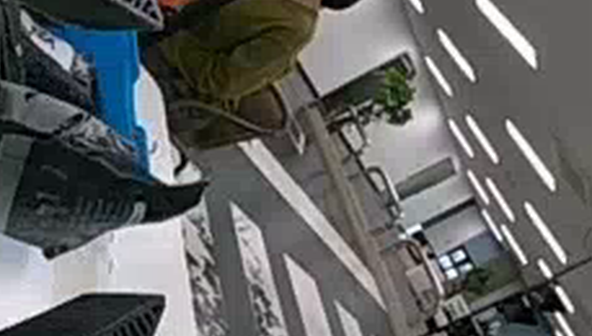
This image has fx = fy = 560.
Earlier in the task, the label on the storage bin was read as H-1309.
Prompt: What's the distance from my viewpoint to the spot @ column 45, row 171?
Response: 1.1 feet

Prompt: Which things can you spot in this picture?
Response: There is a person in an olive-green top, a dark crinkled item, something bright blue, black gripper parts, a leafy plant, chairs, a striped floor and ceiling lights.

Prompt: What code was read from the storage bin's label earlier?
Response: The code read from the storage bin's label was H-1309.

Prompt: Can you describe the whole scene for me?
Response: This is a tilted view of a large indoor space that looks like an office, with a grey and white striped floor and rows of bright ceiling lights. A person in an olive-green top is near the top, close to a dark crinkled item and something bright blue on the left. Green plants and chairs can be seen further back.

Prompt: Which object, the spot at pixel column 24, row 179 or the spot at pixel column 179, row 308, has more distance to the camera?
Response: The spot at pixel column 179, row 308

Prompt: Guess how far the spot at pixel column 562, row 52 is from the lens.
Response: 15.0 feet

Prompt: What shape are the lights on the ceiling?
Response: Long, thin strips

Prompt: Depth of the spot at pixel column 130, row 239 from the viewer?
Response: 2.0 feet

